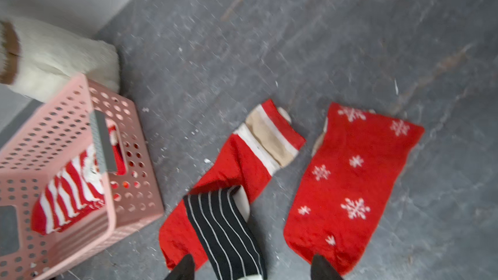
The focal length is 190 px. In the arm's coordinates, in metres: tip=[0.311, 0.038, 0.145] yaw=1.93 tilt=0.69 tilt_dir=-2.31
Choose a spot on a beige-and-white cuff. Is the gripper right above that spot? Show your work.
Beige-and-white cuff: at (268, 136)
Going straight down, the gripper lands at: (298, 218)
Offset right in the picture ≈ -0.033 m
Offset up in the picture ≈ 0.087 m
Picture right, in the arm's axes = (cos(yaw), sin(yaw)) = (cos(1.93), sin(1.93)) = (-0.352, 0.936)
Picture up, in the arm's axes = (-sin(yaw), cos(yaw)) = (-0.936, -0.352)
Move = offset right × picture right + offset up × picture up = -0.033 × (-0.352, 0.936) + 0.087 × (-0.936, -0.352) = (-0.070, -0.062) m
Target = tip + move = (0.311, 0.038) + (-0.070, -0.062) = (0.241, -0.024) m
Distance to move = √((-0.070)² + (-0.062)²) = 0.094 m
Lined up (within 0.02 m)? 0.094 ≥ 0.02, so no
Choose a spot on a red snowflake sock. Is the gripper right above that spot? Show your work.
Red snowflake sock: at (349, 182)
Going straight down, the gripper lands at: (298, 218)
Offset right in the picture ≈ 0.051 m
Offset up in the picture ≈ 0.036 m
Picture right, in the arm's axes = (cos(yaw), sin(yaw)) = (cos(1.93), sin(1.93)) = (-0.352, 0.936)
Picture up, in the arm's axes = (-sin(yaw), cos(yaw)) = (-0.936, -0.352)
Move = offset right × picture right + offset up × picture up = 0.051 × (-0.352, 0.936) + 0.036 × (-0.936, -0.352) = (-0.052, 0.035) m
Target = tip + move = (0.311, 0.038) + (-0.052, 0.035) = (0.259, 0.073) m
Distance to move = √((-0.052)² + 0.035²) = 0.063 m
Lined up (within 0.02 m)? 0.063 ≥ 0.02, so no
